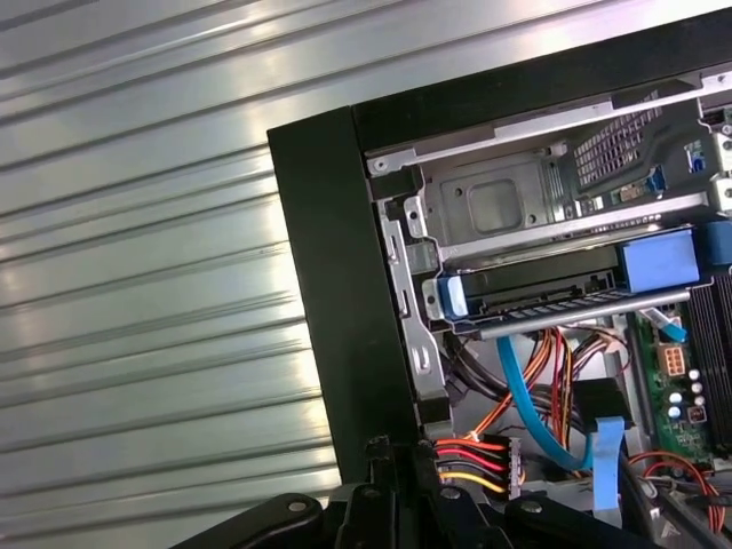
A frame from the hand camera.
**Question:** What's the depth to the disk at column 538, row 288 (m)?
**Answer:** Looks like 0.189 m.

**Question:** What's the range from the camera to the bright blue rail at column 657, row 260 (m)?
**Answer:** Somewhere near 0.180 m.

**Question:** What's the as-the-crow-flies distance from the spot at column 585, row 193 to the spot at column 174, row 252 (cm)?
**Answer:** 31.8 cm

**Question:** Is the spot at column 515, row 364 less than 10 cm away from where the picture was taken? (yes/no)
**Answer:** No.

